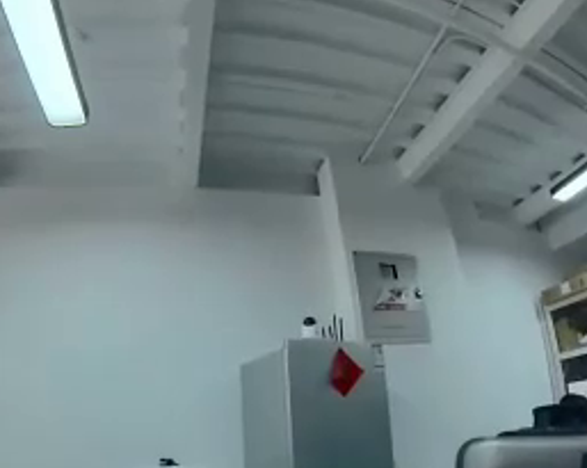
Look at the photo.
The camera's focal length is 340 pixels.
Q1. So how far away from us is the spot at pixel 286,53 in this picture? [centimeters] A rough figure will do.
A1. 171

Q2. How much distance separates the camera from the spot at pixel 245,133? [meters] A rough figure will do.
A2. 2.14

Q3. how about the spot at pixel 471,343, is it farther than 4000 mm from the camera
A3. no

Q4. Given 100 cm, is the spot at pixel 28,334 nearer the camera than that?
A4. no

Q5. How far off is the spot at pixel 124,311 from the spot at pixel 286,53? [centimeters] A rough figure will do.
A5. 158

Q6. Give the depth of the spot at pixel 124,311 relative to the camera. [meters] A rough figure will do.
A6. 1.67

